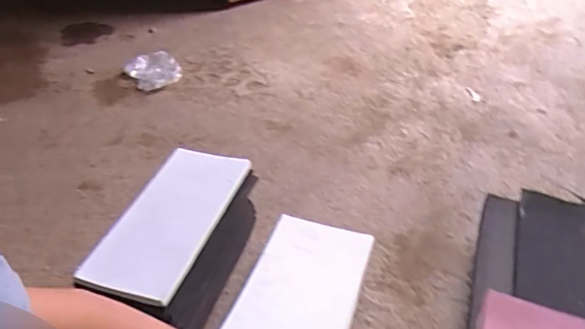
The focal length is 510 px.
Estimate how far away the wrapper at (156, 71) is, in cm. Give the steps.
Endpoints: (129, 76), (180, 64)
Physical size ≈ 14.1 cm
Apparent size = sqrt((180 - 129)^2 + (76 - 64)^2) = 52 px
Distance = focal length * physical size / apparent size = 510 * 14.1 / 52 = 138.3 cm
